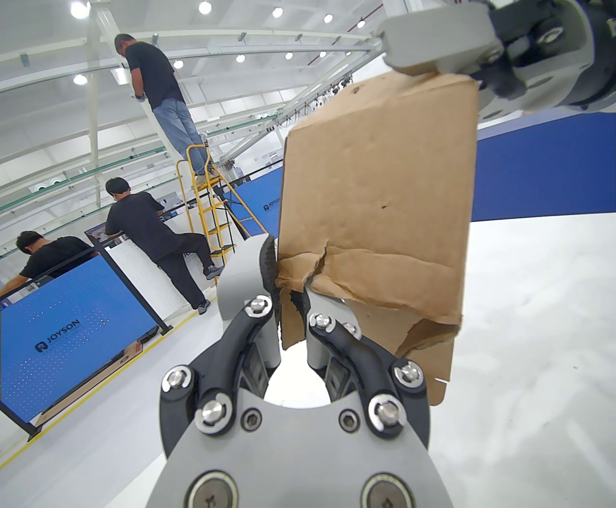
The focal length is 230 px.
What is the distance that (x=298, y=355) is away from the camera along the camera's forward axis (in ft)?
1.458

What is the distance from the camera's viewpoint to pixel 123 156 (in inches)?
214.99

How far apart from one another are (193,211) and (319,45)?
15.952 feet

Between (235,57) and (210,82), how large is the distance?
2.511ft

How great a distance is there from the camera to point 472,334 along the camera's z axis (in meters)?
0.330

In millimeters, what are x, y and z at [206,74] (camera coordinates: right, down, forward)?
(-2022, -4036, 4796)

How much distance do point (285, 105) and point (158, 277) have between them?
574.1 cm

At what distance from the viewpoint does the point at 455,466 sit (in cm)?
21.3

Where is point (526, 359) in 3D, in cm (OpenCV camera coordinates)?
(28.2, 12.4, 26.6)

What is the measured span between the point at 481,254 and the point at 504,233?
0.091m

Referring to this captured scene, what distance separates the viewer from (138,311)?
2.364 m

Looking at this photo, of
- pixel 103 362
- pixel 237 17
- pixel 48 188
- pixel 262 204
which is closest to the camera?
pixel 103 362

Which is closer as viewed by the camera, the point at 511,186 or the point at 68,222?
the point at 511,186

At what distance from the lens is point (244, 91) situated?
212.20 inches

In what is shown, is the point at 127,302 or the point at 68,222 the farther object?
the point at 68,222

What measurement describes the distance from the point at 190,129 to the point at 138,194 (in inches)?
34.24

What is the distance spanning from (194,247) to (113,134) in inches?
186.34

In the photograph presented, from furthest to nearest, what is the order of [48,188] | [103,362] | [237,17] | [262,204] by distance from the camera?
[48,188]
[237,17]
[262,204]
[103,362]

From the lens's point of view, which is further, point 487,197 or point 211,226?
point 211,226

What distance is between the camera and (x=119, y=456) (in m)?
1.228

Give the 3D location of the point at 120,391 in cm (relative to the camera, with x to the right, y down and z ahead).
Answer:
(-151.3, 110.3, 184.1)

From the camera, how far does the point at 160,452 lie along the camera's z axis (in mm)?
1158

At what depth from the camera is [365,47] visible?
214.17 inches
